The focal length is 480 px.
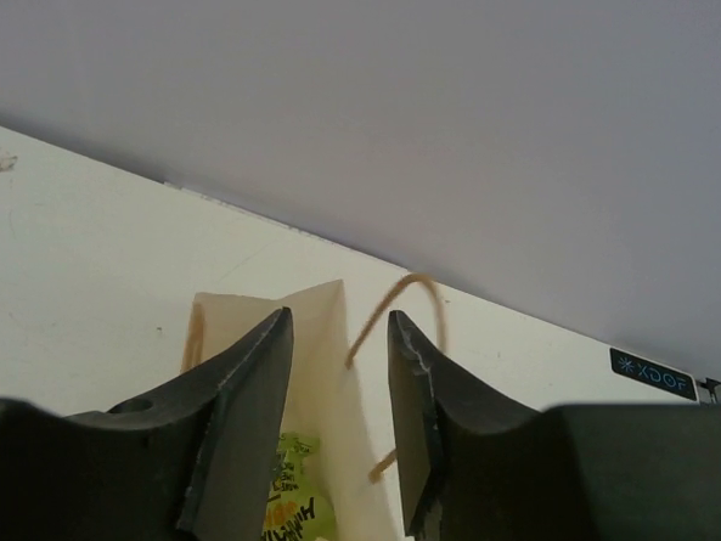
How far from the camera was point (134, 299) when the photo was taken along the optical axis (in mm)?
453

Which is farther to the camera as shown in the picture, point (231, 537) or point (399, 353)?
point (399, 353)

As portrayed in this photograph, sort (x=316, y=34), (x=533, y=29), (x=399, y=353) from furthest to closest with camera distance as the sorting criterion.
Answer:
(x=316, y=34)
(x=533, y=29)
(x=399, y=353)

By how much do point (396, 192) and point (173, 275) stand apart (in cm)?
24.2

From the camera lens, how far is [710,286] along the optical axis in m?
0.478

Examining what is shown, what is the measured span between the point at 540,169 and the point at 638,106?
90mm

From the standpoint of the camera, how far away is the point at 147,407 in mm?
74

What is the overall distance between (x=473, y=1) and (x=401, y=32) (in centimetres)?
5.7

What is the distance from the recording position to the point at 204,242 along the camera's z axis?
0.511m

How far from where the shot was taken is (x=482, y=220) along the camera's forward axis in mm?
491

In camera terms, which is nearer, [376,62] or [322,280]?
[376,62]

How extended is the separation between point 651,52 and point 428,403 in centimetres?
37.0

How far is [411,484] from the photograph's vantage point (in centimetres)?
8.8

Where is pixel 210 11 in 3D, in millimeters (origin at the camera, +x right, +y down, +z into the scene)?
(-123, -213, 388)

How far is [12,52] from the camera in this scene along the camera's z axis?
0.460 meters

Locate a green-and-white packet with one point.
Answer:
(292, 506)

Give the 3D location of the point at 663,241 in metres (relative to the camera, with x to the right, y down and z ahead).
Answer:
(0.290, -0.028, 0.453)

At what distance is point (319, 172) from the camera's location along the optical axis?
496mm
